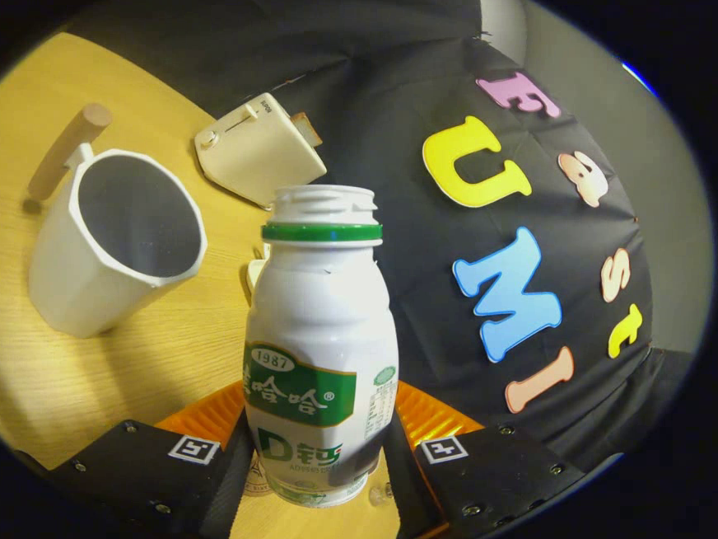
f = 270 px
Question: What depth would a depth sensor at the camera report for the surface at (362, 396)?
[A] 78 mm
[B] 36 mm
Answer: A

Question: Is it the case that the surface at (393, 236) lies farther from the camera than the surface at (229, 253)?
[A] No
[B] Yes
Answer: B

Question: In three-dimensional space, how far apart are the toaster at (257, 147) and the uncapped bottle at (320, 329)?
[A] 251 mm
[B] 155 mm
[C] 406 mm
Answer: C

